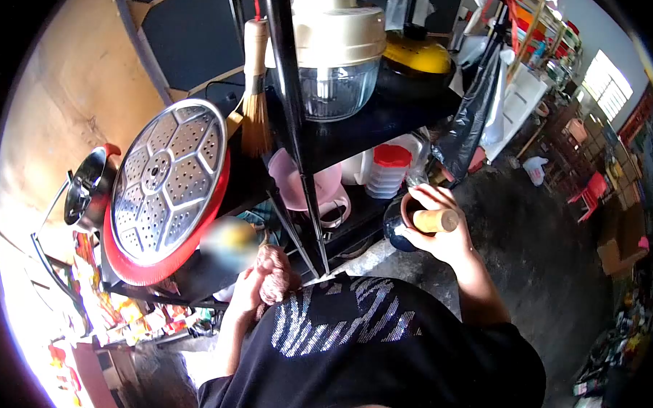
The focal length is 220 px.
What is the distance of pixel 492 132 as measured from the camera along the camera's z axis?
43.0cm

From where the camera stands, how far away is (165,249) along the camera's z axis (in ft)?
0.82

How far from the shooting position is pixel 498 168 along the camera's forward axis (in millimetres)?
1715

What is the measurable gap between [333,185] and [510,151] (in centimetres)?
214.3

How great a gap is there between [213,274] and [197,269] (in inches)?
3.11

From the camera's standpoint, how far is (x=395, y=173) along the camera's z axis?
667 mm

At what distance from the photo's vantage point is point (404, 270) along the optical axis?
1413 millimetres

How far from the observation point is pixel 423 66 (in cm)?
35.7

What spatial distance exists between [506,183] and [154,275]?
249.9 centimetres

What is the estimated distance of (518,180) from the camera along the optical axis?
1691 millimetres

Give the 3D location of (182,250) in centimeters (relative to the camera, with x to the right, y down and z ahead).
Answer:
(-19.1, 6.0, 24.5)

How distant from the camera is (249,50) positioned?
0.22 meters

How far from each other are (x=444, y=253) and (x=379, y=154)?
38.3 centimetres

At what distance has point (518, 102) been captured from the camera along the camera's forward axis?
1161 mm

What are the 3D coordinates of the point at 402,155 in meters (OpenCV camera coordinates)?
(0.223, -0.143, 0.620)

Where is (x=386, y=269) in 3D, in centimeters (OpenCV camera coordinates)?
(39.6, 44.0, 140.1)
